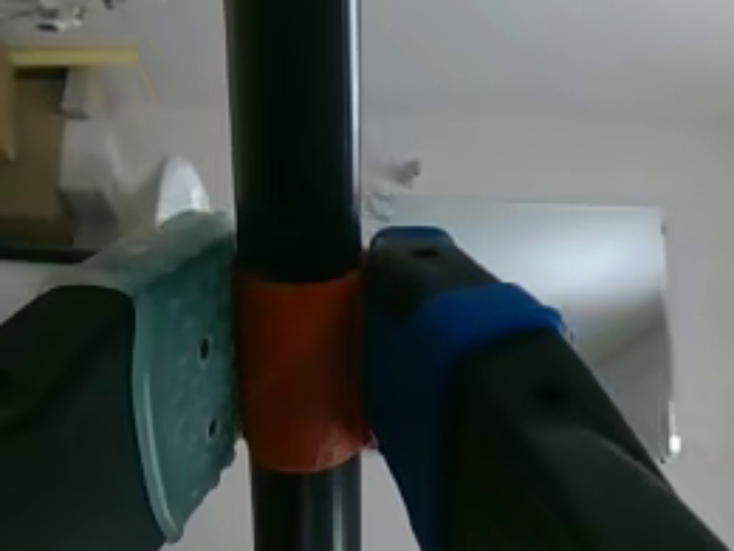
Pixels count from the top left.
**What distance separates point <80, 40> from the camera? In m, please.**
about 2.49 meters

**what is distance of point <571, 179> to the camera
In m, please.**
about 2.80 meters

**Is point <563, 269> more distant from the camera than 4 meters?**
no

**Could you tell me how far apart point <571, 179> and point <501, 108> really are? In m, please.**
about 0.26 meters

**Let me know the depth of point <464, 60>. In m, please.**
about 2.54 meters

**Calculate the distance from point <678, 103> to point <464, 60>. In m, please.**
about 0.56 meters

